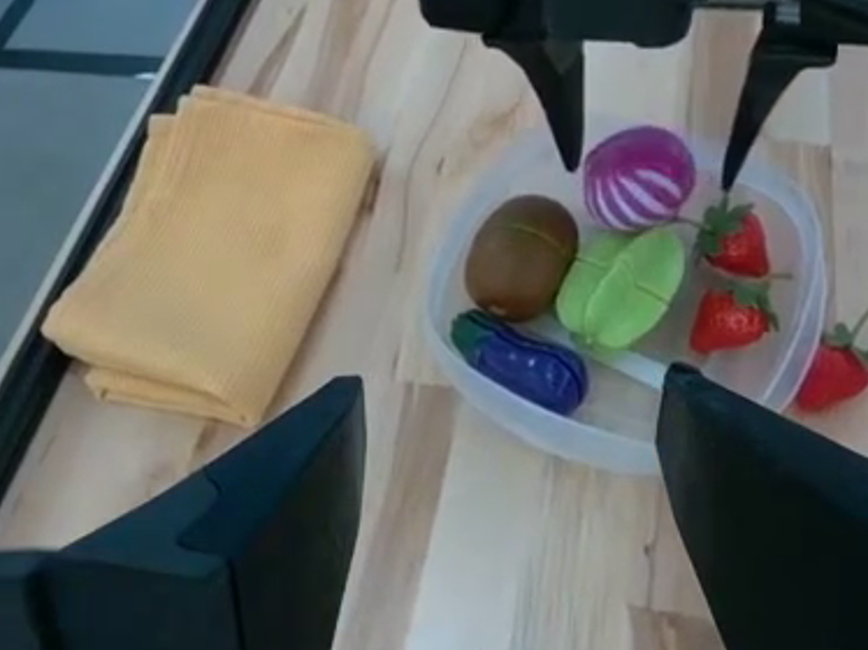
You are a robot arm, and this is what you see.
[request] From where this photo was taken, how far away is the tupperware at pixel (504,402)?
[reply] 12.6 inches
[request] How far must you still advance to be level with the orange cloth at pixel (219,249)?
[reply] 11.9 inches
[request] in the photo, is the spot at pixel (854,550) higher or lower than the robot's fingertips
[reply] lower
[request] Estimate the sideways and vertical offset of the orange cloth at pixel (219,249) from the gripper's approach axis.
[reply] 5.2 inches to the left / 2.9 inches down
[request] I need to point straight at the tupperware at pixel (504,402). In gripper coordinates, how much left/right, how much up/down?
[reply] 0.7 inches to the right / 4.1 inches down
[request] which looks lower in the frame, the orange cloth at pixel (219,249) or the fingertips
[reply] the fingertips
